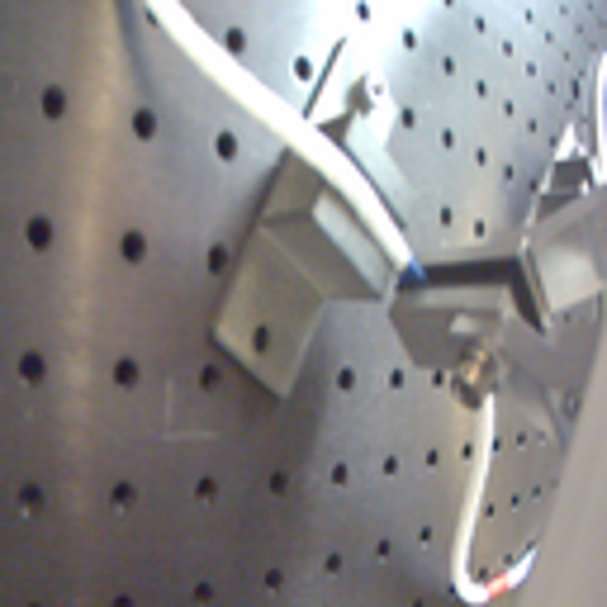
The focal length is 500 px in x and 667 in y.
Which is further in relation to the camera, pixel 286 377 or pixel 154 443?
pixel 286 377

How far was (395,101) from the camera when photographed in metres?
0.18

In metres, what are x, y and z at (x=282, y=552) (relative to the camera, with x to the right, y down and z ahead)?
(-0.008, 0.059, 0.153)

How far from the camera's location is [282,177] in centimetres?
14.4

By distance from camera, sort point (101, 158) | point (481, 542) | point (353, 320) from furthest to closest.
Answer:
point (481, 542), point (353, 320), point (101, 158)

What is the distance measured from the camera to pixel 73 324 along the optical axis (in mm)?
114

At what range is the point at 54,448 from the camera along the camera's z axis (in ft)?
0.36

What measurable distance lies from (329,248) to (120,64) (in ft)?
0.22

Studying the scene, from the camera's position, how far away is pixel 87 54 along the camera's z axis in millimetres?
113

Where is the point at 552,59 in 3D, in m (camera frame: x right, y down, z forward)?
(0.145, -0.111, 0.258)

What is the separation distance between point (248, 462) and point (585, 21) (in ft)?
1.05

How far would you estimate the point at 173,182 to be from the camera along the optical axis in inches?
5.07

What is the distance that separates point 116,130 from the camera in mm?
119

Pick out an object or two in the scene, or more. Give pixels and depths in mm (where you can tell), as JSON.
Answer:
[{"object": "fixture bracket", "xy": [282, 291], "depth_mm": 147}, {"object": "cable", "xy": [320, 163]}]

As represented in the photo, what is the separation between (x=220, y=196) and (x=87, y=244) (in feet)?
0.13

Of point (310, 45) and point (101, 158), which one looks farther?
point (310, 45)

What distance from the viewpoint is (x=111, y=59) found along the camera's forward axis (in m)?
0.12

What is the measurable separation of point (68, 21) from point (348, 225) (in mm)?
83
